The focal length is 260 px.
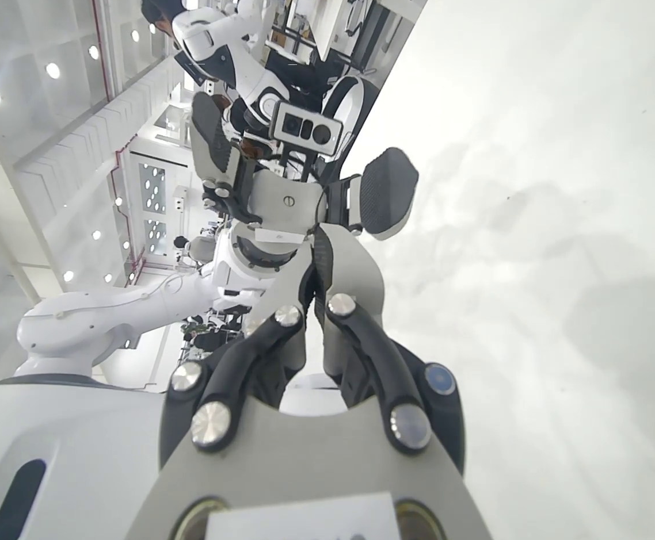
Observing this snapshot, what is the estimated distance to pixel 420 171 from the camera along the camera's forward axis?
1.036 feet

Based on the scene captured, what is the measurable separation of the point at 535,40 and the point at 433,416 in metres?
0.30

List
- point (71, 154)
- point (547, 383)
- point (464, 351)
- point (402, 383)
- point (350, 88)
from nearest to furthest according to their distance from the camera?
point (402, 383) → point (547, 383) → point (464, 351) → point (350, 88) → point (71, 154)

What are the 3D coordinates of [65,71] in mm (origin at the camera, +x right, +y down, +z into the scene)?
(-3667, -2802, 3362)

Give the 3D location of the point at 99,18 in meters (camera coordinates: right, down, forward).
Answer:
(-3.368, -3.731, 3.437)

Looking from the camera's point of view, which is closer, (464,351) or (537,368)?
(537,368)

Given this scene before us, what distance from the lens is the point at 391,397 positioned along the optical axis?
6.6 cm

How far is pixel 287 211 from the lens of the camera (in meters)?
0.19

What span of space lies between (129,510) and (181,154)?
18.643ft

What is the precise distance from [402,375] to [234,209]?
15.3 cm

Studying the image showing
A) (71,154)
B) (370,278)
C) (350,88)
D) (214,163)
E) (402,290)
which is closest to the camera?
(370,278)

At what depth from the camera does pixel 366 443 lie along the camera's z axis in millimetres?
62

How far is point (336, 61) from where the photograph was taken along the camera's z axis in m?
1.60

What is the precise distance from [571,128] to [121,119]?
5758 mm

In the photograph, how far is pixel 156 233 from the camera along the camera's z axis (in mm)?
5204

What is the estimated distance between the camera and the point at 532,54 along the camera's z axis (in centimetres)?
19.0

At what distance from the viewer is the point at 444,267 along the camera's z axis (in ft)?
0.89

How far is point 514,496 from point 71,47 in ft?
19.23

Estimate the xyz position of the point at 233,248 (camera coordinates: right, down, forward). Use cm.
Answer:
(-9.3, -2.4, 25.7)

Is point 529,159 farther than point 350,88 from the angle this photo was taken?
No

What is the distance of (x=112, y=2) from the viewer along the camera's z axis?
3.45 meters

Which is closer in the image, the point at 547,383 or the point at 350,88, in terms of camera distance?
the point at 547,383

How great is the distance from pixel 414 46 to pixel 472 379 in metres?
0.43
